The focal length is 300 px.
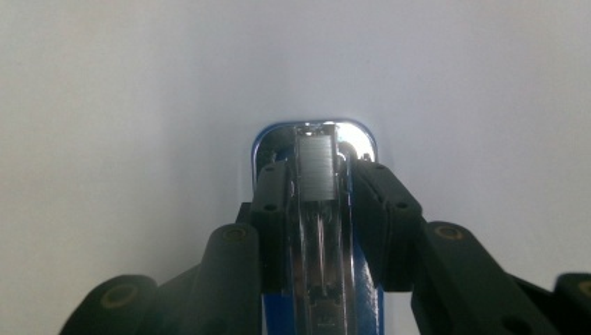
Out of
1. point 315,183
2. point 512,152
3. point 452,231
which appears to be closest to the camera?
point 452,231

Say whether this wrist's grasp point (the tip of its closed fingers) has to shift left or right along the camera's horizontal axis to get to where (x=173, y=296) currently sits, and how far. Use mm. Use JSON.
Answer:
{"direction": "left", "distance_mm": 32}

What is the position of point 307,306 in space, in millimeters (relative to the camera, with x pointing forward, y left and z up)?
(99, -4, -46)

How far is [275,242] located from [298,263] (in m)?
0.032

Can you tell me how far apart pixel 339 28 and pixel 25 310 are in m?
0.208

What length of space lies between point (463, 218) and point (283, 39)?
0.123m

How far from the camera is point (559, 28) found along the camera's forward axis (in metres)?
0.145

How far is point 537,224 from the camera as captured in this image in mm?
142

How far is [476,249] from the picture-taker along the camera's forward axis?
0.061 m

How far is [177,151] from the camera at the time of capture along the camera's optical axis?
0.491ft

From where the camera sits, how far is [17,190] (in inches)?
5.97

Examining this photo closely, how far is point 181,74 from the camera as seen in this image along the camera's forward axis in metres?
0.152

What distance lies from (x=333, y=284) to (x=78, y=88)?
0.510 feet

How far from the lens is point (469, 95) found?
0.146m

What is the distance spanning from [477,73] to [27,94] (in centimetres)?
22.6

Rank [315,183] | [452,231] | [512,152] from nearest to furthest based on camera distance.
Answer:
[452,231], [315,183], [512,152]

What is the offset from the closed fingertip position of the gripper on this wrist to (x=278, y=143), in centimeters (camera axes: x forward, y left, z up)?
(2.6, 1.7, 1.8)

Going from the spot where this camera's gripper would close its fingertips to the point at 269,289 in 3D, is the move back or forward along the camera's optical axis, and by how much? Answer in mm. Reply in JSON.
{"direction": "back", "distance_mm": 39}

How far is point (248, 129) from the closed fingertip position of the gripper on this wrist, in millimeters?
54

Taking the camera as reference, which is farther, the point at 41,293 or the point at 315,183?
the point at 41,293

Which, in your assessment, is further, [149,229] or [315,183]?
[149,229]

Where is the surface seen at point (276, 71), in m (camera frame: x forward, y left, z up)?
(0.150, 0.009, 0.047)

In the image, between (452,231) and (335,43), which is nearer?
(452,231)

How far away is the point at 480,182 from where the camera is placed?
144 mm

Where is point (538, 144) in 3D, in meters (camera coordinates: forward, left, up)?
(0.143, -0.116, 0.011)

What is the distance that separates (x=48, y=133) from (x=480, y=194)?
0.216m

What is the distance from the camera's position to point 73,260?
14.9 centimetres
